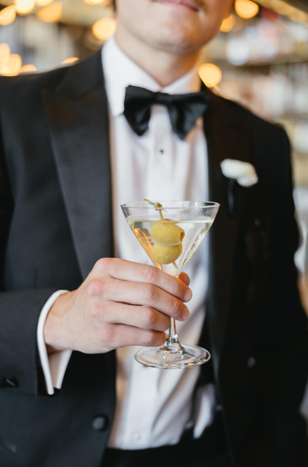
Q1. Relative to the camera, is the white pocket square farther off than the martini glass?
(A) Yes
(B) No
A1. (A)

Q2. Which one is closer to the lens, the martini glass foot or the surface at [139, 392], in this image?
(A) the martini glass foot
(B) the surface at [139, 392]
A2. (A)

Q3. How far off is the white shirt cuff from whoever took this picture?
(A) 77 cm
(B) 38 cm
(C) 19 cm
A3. (A)

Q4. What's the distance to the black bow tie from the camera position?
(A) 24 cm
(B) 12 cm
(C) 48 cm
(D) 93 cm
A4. (D)

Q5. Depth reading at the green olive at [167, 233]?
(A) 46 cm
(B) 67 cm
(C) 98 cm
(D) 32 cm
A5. (B)

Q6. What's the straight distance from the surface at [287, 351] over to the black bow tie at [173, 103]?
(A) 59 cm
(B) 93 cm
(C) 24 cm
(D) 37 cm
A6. (D)

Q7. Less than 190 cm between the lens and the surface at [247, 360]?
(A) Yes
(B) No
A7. (A)

